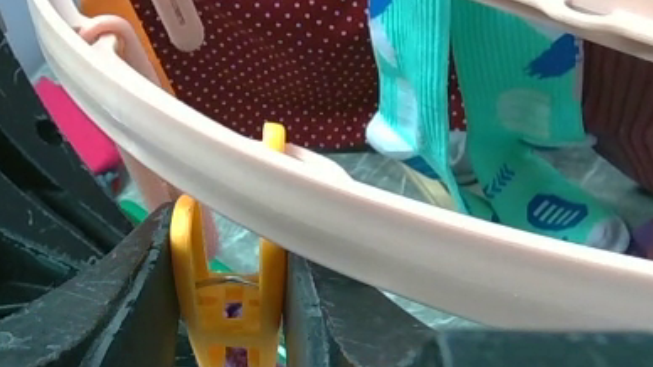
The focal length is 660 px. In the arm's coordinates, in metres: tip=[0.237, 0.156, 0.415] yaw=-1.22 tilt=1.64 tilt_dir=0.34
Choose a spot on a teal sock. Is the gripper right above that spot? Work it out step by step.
Teal sock: pixel (502, 53)
Going straight down, the gripper lands at: (232, 221)
Offset right in the picture ≈ 0.114 m
Offset up in the picture ≈ 0.256 m
Picture right, in the arm's axes = (cos(yaw), sin(yaw)) = (cos(-1.22), sin(-1.22)) = (0.344, -0.939)
Picture up, in the arm's axes = (-sin(yaw), cos(yaw)) = (0.939, 0.344)
Move = offset right * picture right + offset up * picture up = 0.114 * (0.344, -0.939) + 0.256 * (0.939, 0.344) = (0.280, -0.019) m
Target = tip + move = (0.237, 0.156) + (0.280, -0.019) = (0.517, 0.137) m
Length of the move = sqrt(0.280^2 + (-0.019)^2) = 0.281 m
Lined up (within 0.02 m)? 0.281 >= 0.02, so no
